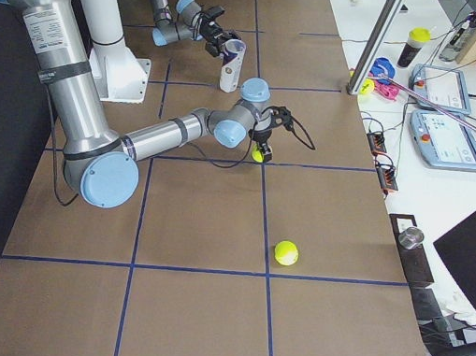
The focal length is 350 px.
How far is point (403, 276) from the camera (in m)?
1.011
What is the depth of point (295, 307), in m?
0.957
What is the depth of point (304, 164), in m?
1.239
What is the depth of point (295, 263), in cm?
102.4
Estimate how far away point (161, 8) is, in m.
1.476
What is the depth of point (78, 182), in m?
0.686
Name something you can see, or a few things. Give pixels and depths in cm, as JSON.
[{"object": "spare tennis ball on desk", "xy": [368, 86], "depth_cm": 155.0}, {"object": "black monitor", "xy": [468, 251], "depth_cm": 89.4}, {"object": "dark bottle yellow lid", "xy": [417, 36], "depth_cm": 156.2}, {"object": "small metal cup", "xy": [410, 237], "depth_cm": 108.3}, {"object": "long grabber stick", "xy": [451, 114], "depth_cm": 148.6}]
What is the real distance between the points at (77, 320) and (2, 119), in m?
0.682
